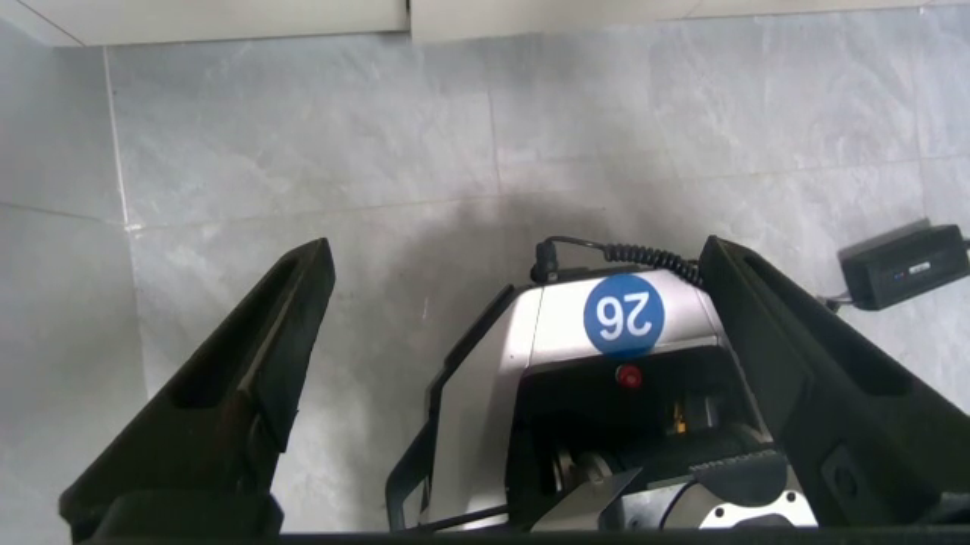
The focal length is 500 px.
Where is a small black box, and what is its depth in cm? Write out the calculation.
Pixel: (898, 270)
Edges: (897, 238), (917, 294)
Size in pixels = sqrt((917 - 897)^2 + (294 - 238)^2) = 59 px
Physical size: about 10.1 cm
Distance from the camera = focal length * physical size / size in pixels = 500 * 10.1 / 59 = 85.6 cm
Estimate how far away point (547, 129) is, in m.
0.790
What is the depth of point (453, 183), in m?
0.771
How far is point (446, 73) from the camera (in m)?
0.767
